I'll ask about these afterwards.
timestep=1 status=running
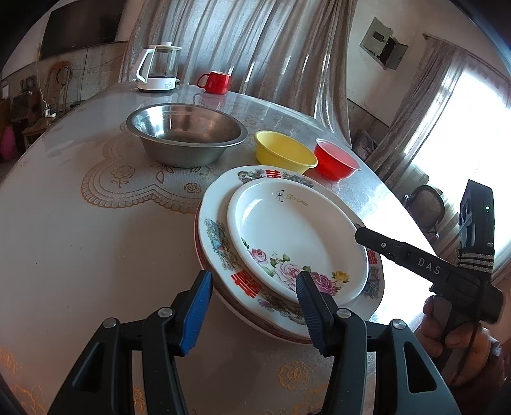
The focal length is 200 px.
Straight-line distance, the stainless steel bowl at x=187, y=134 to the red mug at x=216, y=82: 47cm.
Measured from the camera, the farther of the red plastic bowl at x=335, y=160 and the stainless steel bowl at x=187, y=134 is the red plastic bowl.
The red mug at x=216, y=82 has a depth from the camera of 58cm.
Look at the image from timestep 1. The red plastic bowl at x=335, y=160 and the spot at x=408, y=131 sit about 236cm from each other.
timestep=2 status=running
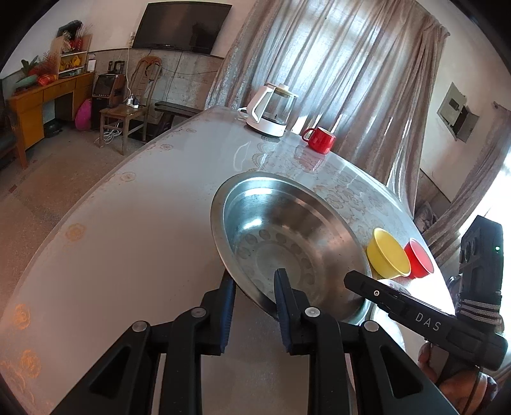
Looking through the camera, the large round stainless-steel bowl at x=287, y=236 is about 22cm away.
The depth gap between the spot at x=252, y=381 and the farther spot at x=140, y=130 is 162cm.
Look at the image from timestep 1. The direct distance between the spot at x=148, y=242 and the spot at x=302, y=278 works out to 13cm.
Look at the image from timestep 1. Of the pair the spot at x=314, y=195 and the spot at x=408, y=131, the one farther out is the spot at x=408, y=131.
